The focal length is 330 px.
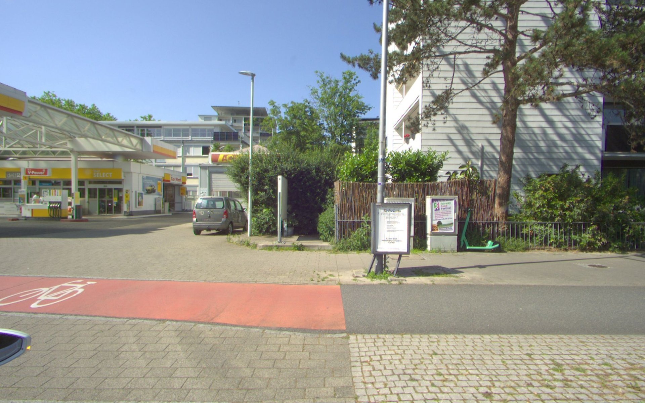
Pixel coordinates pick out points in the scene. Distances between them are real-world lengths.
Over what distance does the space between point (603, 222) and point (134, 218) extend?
26.4 meters

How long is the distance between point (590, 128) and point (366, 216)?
1265cm

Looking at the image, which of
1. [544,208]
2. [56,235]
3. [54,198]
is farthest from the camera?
[54,198]

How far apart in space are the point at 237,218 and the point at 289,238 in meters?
5.38

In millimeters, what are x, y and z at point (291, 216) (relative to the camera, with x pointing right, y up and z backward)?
(-1115, -305, -11805)

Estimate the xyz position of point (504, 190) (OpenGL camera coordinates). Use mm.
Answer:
(6784, 632, -12332)

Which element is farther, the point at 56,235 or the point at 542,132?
the point at 542,132

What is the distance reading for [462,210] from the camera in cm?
918

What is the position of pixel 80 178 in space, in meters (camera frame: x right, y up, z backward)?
(-19.59, 2.24, -26.70)

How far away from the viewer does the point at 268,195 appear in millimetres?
11626

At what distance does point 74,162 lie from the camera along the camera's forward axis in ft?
84.5

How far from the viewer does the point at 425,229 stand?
368 inches

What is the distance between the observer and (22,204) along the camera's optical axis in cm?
2599

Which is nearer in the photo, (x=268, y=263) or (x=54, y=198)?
(x=268, y=263)

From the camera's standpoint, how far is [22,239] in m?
10.9

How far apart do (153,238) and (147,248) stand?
11.2ft

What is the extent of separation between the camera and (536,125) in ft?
48.1

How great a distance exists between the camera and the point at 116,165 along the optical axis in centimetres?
2653

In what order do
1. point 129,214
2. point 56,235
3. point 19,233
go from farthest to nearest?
1. point 129,214
2. point 19,233
3. point 56,235

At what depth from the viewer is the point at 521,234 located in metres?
9.62

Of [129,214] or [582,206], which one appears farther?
[129,214]

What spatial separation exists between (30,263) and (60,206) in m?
17.8

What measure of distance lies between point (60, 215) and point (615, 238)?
91.9 feet
